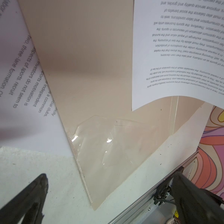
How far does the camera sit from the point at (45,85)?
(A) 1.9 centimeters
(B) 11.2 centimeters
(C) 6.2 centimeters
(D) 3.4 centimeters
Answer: B
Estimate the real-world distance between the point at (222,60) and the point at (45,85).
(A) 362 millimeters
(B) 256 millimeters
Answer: B
